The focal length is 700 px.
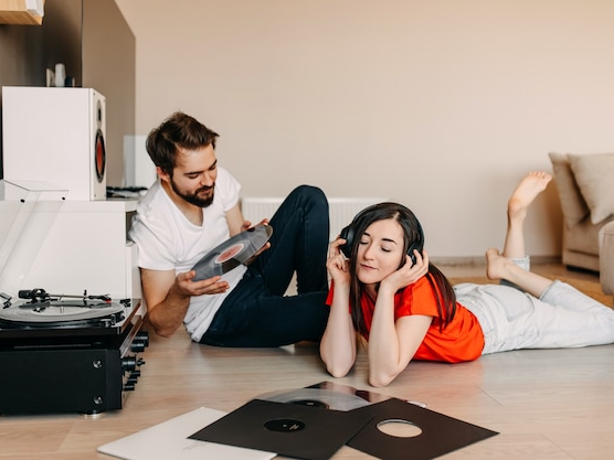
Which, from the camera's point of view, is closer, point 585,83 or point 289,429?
point 289,429

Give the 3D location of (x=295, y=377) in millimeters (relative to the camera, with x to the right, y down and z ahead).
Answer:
(-32, 405, 1905)

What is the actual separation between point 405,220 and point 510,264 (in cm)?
73

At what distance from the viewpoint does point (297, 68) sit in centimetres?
481

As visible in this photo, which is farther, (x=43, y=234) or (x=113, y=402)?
(x=43, y=234)

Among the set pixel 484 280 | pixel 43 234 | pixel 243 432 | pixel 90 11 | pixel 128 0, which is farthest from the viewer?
pixel 128 0

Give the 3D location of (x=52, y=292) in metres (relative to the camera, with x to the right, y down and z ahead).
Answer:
(-0.73, 0.18, 2.01)

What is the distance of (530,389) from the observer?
5.93ft

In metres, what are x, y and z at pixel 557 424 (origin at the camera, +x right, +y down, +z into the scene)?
(0.56, 0.43, 1.54)

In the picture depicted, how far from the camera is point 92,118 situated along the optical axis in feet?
6.94

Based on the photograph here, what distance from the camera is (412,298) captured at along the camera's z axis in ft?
5.94

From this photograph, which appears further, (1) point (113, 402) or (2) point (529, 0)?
(2) point (529, 0)

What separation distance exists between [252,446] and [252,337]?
2.82ft

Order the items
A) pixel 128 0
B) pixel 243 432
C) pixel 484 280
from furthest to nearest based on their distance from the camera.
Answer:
pixel 128 0 > pixel 484 280 > pixel 243 432

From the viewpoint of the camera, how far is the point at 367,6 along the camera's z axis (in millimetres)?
4824

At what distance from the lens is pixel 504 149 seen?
5004 mm

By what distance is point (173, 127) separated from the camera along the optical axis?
6.72 ft

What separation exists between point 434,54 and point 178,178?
329cm

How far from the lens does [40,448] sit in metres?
1.39

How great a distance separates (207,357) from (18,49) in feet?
4.20

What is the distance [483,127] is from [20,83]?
11.1 ft

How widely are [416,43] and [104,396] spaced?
393cm

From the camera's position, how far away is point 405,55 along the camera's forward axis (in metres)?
4.87
